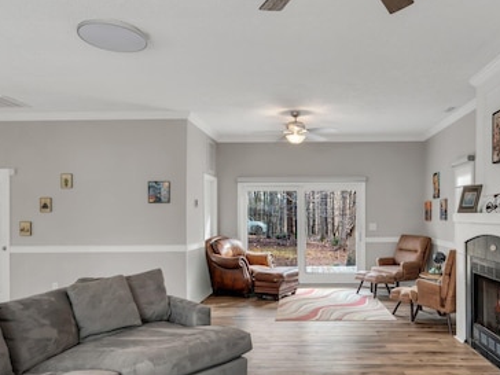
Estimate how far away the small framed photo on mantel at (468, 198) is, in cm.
423.0
